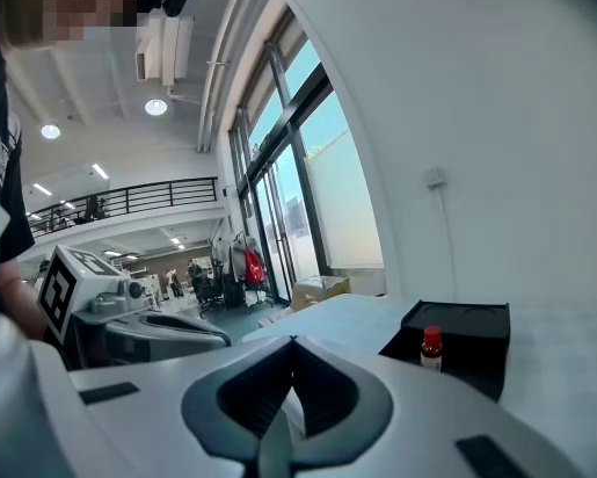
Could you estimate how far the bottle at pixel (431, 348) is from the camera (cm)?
23.6 cm
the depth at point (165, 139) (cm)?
433.0 cm
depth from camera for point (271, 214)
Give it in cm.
288.6 cm
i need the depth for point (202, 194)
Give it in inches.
189.9 in
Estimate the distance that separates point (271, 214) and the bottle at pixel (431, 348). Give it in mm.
2804 mm
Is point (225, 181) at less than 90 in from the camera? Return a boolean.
false
